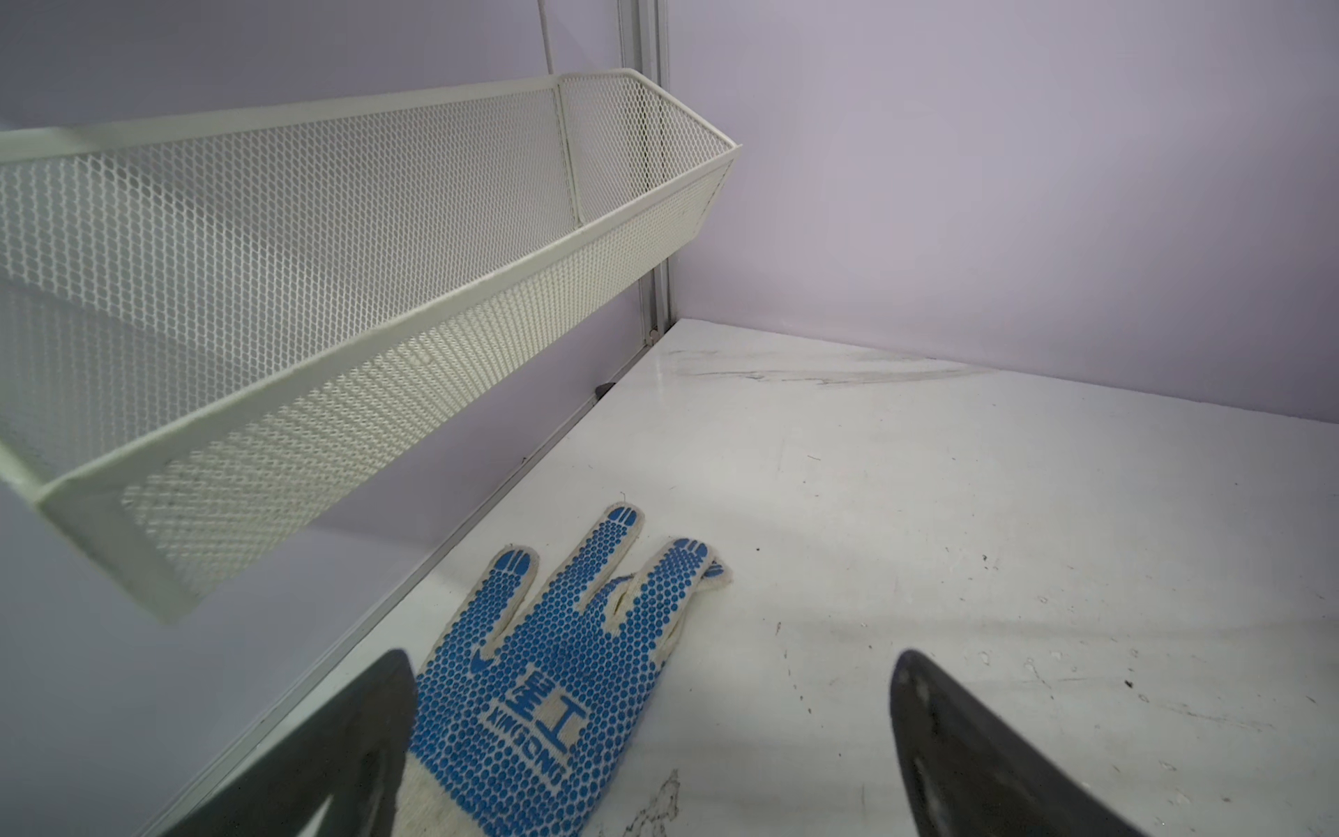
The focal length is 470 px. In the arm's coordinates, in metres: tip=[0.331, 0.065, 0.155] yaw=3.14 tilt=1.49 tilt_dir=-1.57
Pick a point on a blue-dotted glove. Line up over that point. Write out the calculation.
Blue-dotted glove: pixel (537, 687)
Where the gripper would land: below the picture
Error right in the picture ≈ -0.063 m
Error up in the picture ≈ 0.076 m
Picture right, in the arm's axes = (cos(yaw), sin(yaw)) = (cos(3.14), sin(3.14)) = (-1.000, 0.002)
Picture up, in the arm's axes = (-sin(yaw), cos(yaw)) = (-0.002, -1.000)
Move = error right · picture right + error up · picture up = -0.063 · (-1.000, 0.002) + 0.076 · (-0.002, -1.000) = (0.063, -0.076) m
Target = tip + move = (0.331, 0.065) + (0.063, -0.076) = (0.394, -0.011) m
Distance to move = √(0.063² + (-0.076)²) = 0.099 m
Lined up before the move (within 0.02 m)? 0.099 ≥ 0.02, so no
